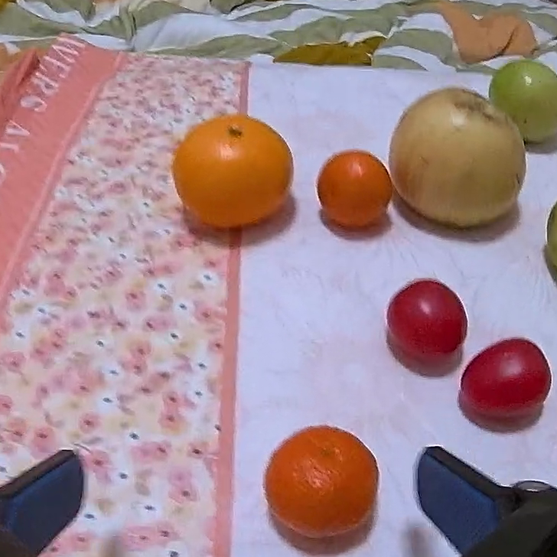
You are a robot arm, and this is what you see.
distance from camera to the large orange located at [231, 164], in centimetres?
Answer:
25.2 centimetres
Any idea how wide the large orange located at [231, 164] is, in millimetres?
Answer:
57 millimetres
